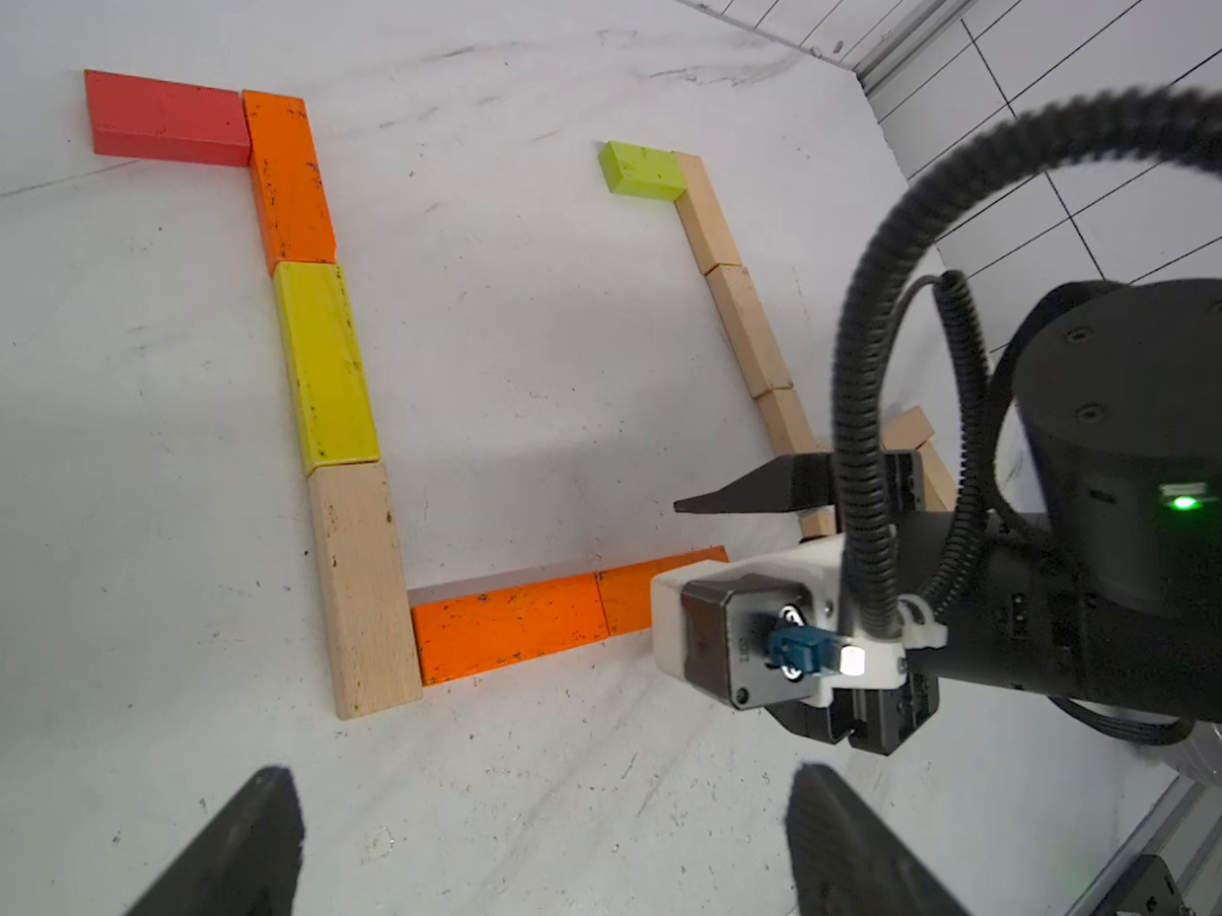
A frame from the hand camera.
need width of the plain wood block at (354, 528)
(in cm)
3.0
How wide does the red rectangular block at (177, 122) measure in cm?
3.2
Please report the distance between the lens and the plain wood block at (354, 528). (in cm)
26.0
